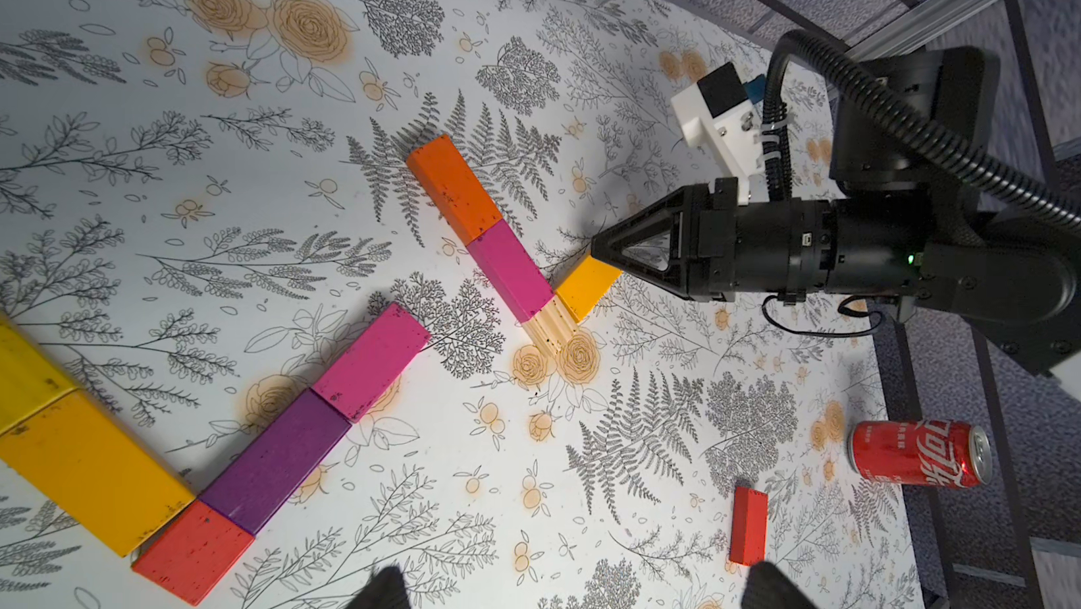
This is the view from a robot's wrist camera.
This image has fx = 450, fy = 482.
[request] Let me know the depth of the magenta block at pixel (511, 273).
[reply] 29.5 centimetres.
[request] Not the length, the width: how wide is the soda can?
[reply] 6.3 centimetres.
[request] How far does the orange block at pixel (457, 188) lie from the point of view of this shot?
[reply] 28.2 centimetres.
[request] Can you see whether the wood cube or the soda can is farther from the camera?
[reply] The soda can.
